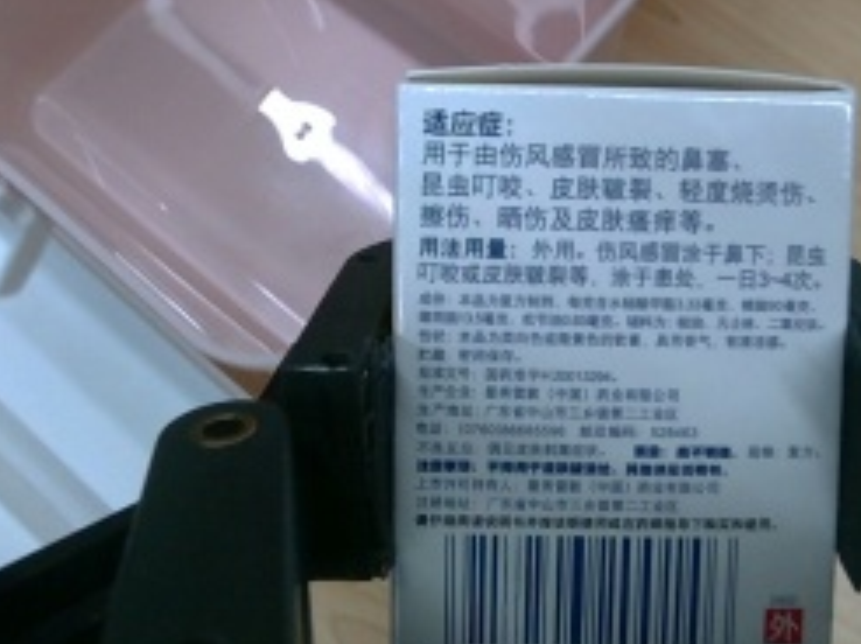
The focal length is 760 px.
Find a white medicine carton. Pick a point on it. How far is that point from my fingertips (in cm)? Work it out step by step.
Where the fingertips would meet: pixel (587, 288), depth ≈ 11.2 cm
White medicine carton: pixel (624, 218), depth ≈ 7.8 cm
Forward = object depth − fingertip depth = 7.8 − 11.2 = -3.4 cm
Right of the fingertips ≈ 0.1 cm
Down from the fingertips ≈ -0.9 cm
Total distance = √(forward² + right² + down²) = √((-3.4)² + 0.1² + (-0.9)²) = 3.5 cm
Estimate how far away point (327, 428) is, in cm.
7.1
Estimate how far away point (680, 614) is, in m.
0.078
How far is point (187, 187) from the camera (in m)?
0.308
